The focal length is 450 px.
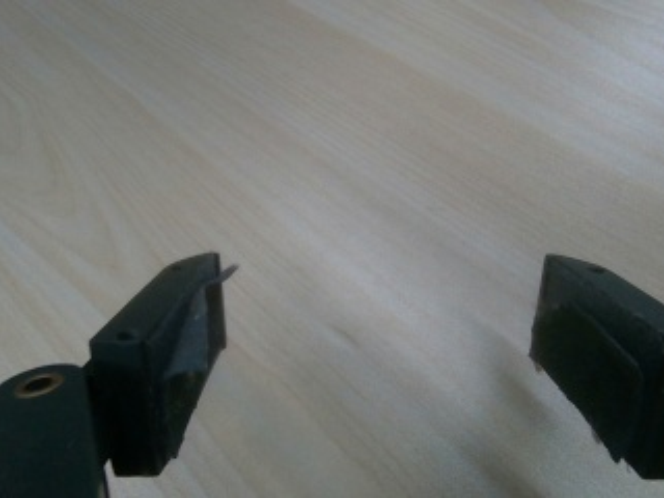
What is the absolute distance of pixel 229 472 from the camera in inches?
4.54

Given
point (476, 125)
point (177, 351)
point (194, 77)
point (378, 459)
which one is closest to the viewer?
point (177, 351)

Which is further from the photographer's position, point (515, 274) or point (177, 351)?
point (515, 274)

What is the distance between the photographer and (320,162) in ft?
0.519

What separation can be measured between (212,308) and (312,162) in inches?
3.15

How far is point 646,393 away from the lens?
64mm

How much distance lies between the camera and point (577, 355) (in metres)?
0.079

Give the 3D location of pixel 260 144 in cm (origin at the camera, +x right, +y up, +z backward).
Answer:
(-2.6, 3.8, -16.5)

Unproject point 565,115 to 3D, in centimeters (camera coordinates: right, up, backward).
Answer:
(8.2, 4.7, -15.6)

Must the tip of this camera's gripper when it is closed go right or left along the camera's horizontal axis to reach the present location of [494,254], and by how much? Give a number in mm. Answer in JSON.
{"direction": "right", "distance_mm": 39}

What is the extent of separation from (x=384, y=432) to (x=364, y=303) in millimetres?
36

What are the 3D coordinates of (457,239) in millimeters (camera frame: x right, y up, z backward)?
(39, 3, -139)

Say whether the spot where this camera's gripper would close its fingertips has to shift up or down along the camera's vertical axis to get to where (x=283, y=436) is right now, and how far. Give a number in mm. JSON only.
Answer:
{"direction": "down", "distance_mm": 43}

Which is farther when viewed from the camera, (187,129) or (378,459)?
(187,129)

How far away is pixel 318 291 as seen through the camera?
0.445 feet

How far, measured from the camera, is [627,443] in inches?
2.68

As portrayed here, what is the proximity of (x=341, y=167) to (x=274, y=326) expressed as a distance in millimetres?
60

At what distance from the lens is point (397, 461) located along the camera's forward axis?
112 mm

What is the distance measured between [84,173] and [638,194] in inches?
7.50

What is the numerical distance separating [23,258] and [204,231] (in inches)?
2.48

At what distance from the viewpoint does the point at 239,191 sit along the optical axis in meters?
0.156

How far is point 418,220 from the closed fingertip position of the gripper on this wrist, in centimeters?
3.9

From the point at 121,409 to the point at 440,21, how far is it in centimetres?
18.4

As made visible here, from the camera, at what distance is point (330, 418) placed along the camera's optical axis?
0.119 m

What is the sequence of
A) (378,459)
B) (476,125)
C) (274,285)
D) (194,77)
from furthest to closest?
(194,77) > (476,125) > (274,285) > (378,459)

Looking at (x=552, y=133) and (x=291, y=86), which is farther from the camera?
(x=291, y=86)

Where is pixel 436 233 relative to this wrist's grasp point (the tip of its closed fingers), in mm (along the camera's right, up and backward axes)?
(22, 11, -28)
